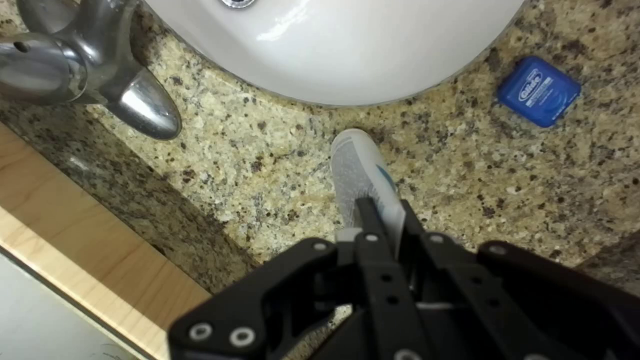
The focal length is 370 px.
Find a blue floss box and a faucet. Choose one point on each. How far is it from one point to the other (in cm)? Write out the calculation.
Blue floss box: pixel (538, 91), depth ≈ 28.4 cm
Faucet: pixel (67, 61), depth ≈ 24.8 cm
Gap in the image plane ≈ 34.0 cm
Depth gap = 28.4 - 24.8 = 3.6 cm
Total distance = sqrt(gap in the image plane^2 + depth gap^2) = sqrt(34.0^2 + 3.6^2) = 34.2 cm
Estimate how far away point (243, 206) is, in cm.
36.6
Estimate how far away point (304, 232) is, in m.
0.372
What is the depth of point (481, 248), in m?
0.123
